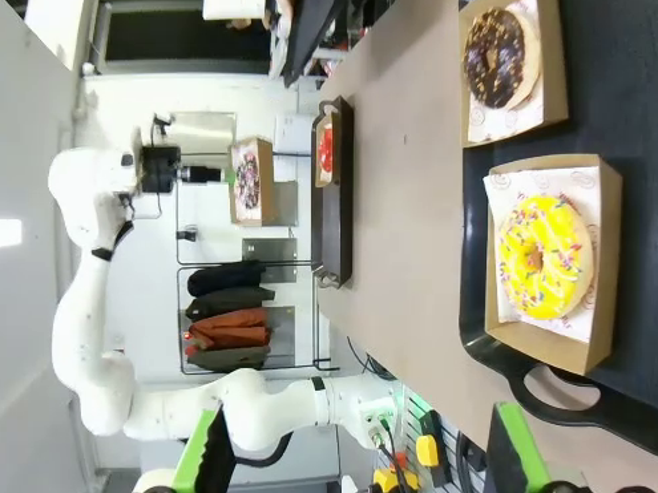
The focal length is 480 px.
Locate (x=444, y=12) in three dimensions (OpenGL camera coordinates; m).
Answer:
(0.140, 0.294, -0.543)

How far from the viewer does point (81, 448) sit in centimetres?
385.9

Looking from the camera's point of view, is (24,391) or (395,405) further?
(24,391)

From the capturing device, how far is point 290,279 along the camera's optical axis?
470.2 cm

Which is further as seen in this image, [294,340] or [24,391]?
[294,340]

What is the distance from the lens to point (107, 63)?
14.417ft

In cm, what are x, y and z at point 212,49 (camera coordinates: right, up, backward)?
(-121.0, 204.0, -462.3)

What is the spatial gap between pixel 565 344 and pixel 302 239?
4.439m

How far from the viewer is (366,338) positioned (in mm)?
858

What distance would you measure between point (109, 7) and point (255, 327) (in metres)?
3.759

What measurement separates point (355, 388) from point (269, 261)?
364.6 cm

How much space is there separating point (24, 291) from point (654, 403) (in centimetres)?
378.9

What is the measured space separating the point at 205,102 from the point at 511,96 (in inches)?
181.77

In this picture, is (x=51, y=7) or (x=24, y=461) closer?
(x=24, y=461)

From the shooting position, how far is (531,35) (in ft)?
1.101

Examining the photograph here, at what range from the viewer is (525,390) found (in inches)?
13.91

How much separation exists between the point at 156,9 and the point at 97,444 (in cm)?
451.8

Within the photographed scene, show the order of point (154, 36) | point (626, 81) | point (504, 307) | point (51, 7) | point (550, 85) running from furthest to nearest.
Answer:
point (154, 36) > point (51, 7) > point (504, 307) > point (550, 85) > point (626, 81)

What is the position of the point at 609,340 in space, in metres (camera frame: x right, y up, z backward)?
(0.194, -0.062, -0.290)

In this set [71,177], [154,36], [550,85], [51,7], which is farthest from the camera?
[154,36]

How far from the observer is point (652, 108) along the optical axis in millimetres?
255

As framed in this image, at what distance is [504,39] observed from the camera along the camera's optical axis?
1.190ft

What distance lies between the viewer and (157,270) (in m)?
4.403
